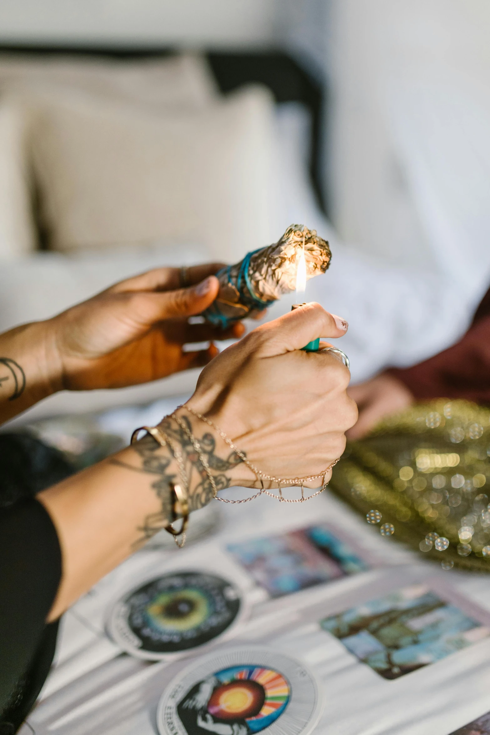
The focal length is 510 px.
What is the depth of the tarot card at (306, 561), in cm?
67.8
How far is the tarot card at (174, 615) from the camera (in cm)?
59.8
